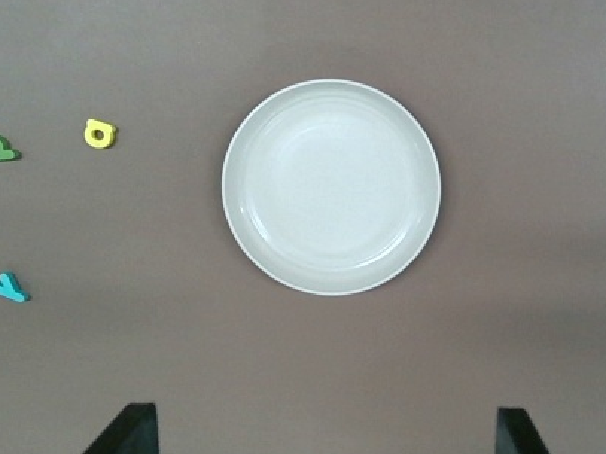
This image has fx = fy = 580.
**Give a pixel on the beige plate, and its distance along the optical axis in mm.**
(247, 229), 551 mm

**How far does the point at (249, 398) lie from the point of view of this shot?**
604 mm.

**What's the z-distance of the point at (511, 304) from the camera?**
Estimated at 549 mm.

